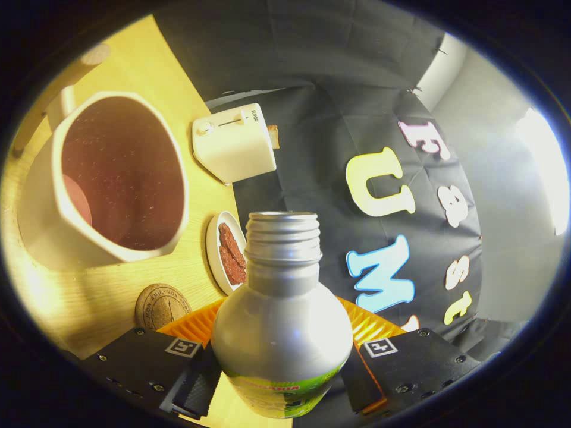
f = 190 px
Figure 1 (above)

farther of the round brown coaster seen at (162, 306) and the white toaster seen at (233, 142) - the white toaster
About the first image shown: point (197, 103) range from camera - 438 mm
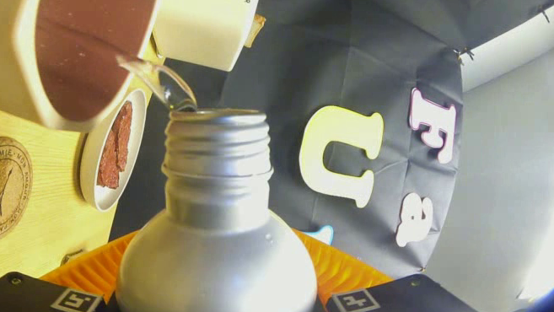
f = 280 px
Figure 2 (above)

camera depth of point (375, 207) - 889 mm
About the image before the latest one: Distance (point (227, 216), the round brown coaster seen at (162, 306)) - 265 mm
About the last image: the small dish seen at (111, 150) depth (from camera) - 288 mm
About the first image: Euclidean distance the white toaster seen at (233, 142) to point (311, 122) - 562 mm
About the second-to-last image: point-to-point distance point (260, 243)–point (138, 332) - 81 mm
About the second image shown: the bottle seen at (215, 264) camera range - 72 mm
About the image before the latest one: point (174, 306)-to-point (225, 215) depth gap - 225 mm
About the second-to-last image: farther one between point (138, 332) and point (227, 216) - point (227, 216)
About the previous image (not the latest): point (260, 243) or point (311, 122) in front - point (260, 243)
